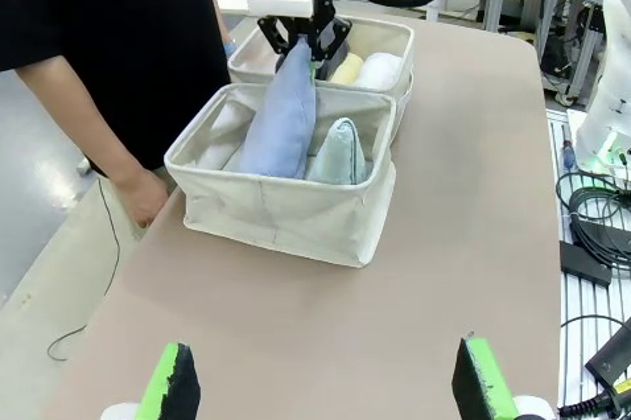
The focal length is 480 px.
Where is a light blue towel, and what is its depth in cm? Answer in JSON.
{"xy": [276, 145], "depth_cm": 61.5}
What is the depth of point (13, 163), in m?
2.227
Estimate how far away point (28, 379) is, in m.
1.413
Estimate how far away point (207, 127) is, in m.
0.718
